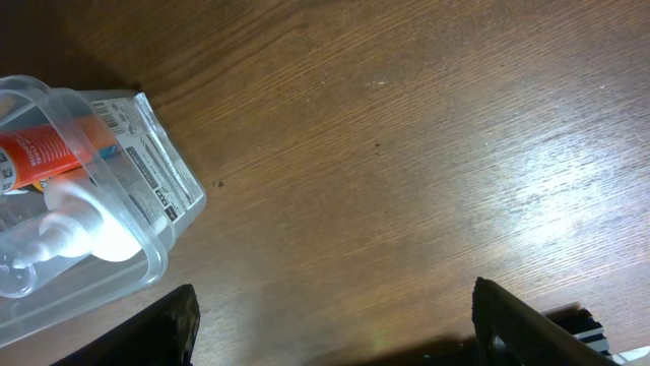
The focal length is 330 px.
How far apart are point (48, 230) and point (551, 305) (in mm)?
374

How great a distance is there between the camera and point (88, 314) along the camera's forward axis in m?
0.346

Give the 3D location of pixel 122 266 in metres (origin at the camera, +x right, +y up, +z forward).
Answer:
(-0.132, -0.056, 0.215)

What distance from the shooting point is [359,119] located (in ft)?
0.825

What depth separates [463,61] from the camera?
23.2 cm

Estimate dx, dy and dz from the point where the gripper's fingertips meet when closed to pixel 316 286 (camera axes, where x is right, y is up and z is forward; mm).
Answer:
(-5, -62, 212)

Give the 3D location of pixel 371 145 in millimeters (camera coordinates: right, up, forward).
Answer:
(38, 28, 258)

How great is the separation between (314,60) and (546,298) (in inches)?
11.17

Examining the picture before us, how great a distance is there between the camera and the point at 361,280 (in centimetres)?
30.0

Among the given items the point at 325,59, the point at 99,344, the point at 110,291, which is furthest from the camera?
the point at 325,59

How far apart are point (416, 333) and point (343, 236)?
12.5 centimetres

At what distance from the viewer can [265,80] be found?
24.8cm

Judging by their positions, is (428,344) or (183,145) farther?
(428,344)

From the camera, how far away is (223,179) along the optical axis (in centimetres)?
27.8

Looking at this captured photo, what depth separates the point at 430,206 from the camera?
270 millimetres

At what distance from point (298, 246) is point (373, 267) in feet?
0.229

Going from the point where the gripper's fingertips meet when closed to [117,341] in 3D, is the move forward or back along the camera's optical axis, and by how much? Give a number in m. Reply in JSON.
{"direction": "back", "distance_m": 0.032}

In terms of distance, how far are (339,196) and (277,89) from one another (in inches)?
3.86

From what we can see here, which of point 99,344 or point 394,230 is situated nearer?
point 99,344

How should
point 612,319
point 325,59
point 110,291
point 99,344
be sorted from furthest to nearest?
point 612,319 → point 325,59 → point 110,291 → point 99,344

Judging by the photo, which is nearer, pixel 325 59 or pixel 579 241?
pixel 325 59

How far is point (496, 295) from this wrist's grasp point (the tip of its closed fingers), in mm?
46

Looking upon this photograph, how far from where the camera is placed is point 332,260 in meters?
0.296

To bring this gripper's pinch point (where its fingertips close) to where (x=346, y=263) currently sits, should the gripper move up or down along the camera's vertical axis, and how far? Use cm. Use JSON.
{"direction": "down", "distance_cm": 3.8}

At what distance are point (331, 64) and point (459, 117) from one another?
0.103 metres

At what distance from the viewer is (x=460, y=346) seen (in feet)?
1.030

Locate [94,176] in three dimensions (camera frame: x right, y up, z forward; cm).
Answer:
(-12.3, 0.3, 17.7)
